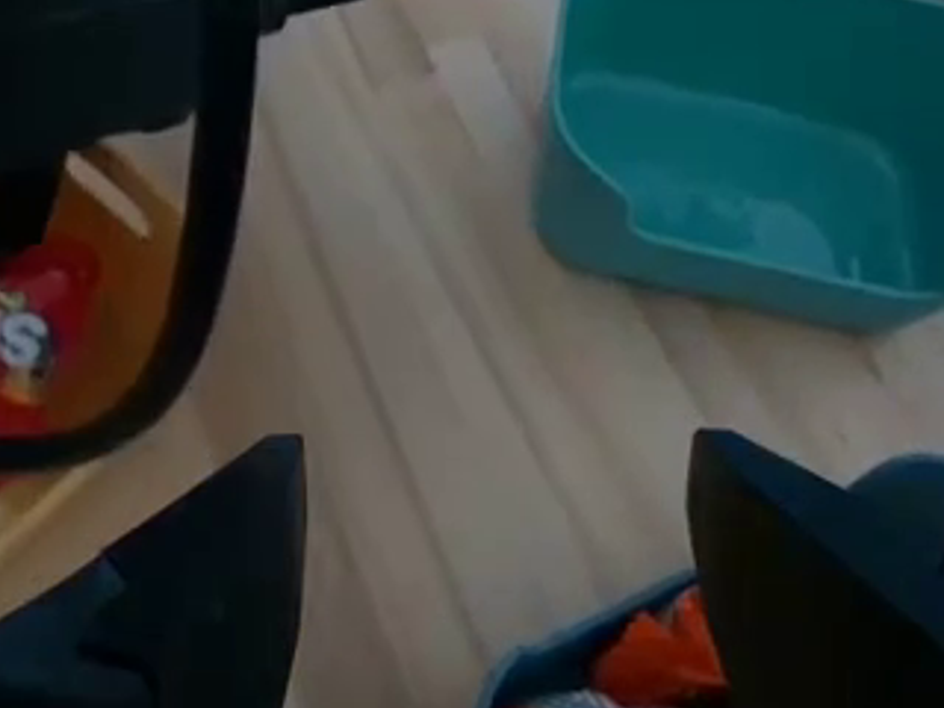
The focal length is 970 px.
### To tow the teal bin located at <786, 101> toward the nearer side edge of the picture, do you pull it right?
yes

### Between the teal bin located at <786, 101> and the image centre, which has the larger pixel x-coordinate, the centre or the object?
the object

